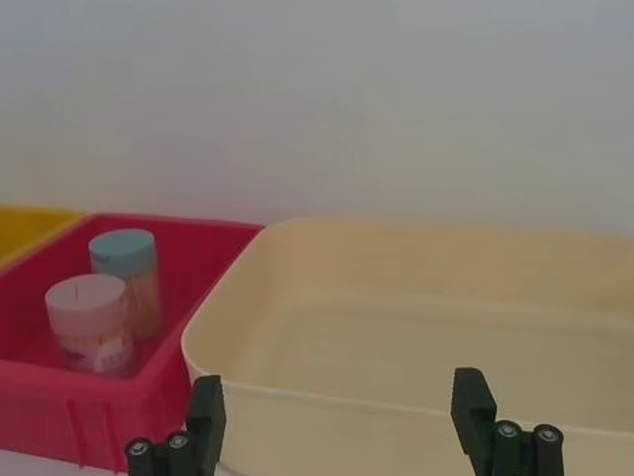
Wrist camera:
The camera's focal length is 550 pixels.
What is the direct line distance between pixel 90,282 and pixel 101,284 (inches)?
Estimated: 0.4 in.
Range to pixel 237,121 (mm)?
The depth is 511 mm.
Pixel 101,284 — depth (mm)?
Close to 360 mm.
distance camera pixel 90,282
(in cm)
That's 36.3 cm.
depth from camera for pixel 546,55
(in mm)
I'd say 434 mm.
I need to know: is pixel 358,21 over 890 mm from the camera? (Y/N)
N
